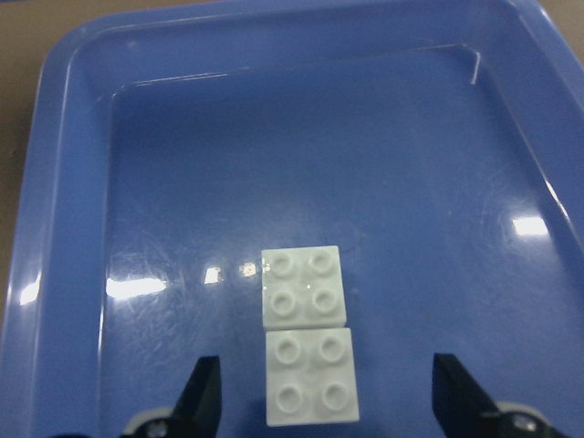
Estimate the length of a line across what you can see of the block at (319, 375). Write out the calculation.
Physical size ≈ 3.1 cm
Endpoints: (266, 378), (354, 374)
Size in pixels = √((354 − 266)² + (378 − 374)²) = 88 px
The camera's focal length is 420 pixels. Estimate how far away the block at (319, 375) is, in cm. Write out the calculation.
Depth = focal length × physical size ÷ size in pixels = 420 × 3.1 ÷ 88 = 14.8 cm
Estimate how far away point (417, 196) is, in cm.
21.0
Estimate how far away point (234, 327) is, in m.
0.180
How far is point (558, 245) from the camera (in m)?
0.197
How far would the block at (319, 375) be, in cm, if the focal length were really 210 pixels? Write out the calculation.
Depth = focal length × physical size ÷ size in pixels = 210 × 3.1 ÷ 88 = 7.4 cm
